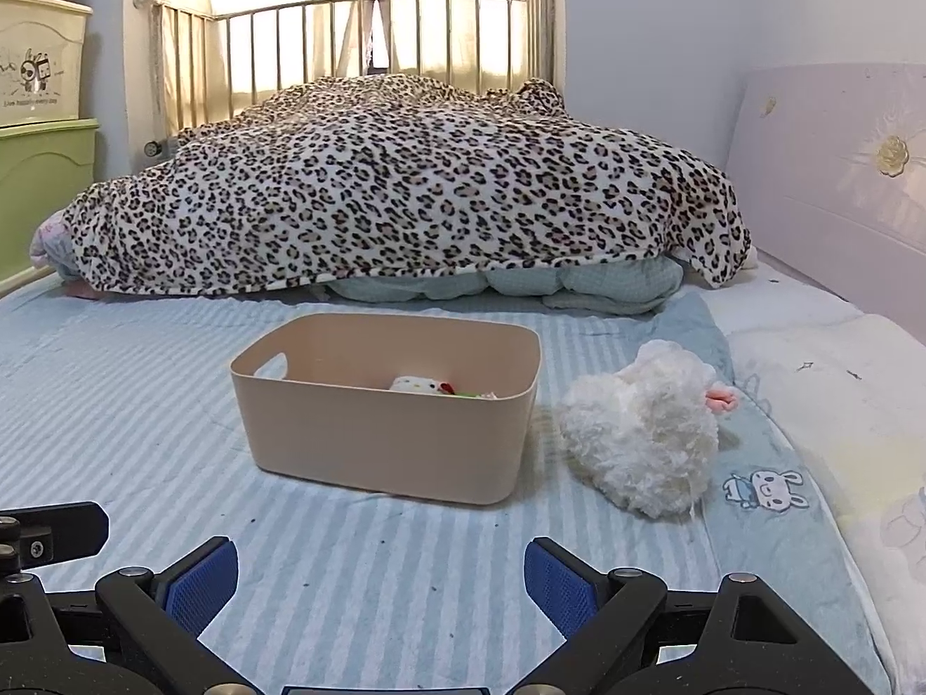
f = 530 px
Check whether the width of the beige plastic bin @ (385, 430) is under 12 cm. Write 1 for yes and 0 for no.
0
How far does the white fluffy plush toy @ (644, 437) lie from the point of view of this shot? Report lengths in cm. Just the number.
43.2
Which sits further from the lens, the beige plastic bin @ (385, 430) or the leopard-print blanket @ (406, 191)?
leopard-print blanket
